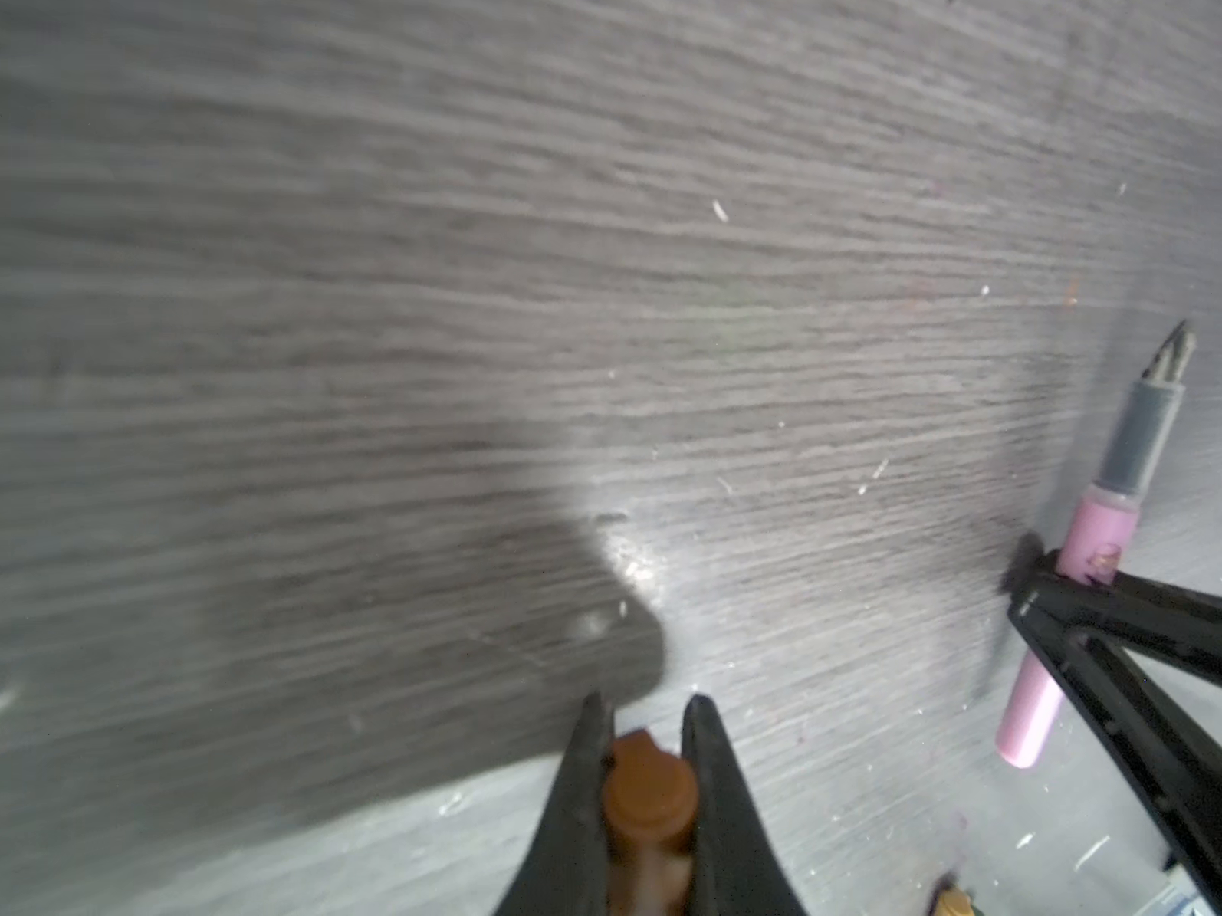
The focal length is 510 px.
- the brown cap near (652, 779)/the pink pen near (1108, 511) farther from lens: The pink pen
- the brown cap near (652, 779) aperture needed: 0.013 m
